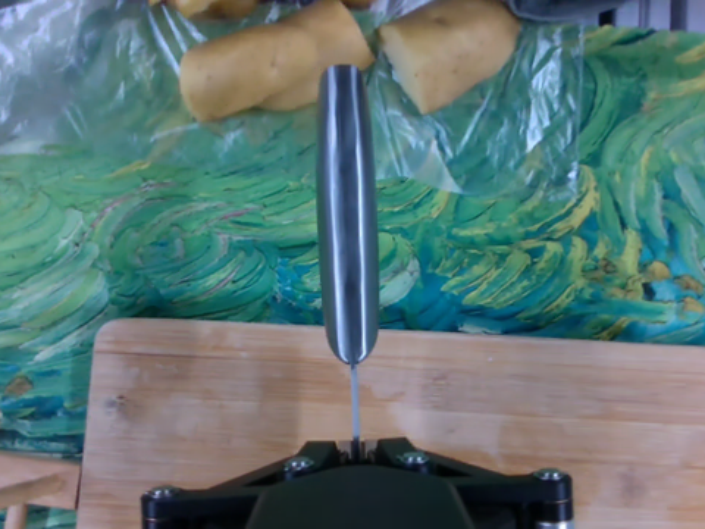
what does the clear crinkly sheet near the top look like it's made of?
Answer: Clear plastic
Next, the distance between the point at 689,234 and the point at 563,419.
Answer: around 12.4 centimetres
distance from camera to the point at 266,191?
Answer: around 37.5 centimetres
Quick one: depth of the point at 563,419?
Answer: around 33.5 centimetres
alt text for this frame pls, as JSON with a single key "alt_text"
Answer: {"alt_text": "Wrist camera view of a black gripper holding a metal-handled utensil above a wooden board, with potatoes on clear plastic and a swirly green and blue painted surface behind."}
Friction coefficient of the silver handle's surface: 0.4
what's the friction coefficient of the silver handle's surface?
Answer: The silver handle's surface has a friction coefficient of 0.4.
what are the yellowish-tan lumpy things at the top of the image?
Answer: They look like potatoes
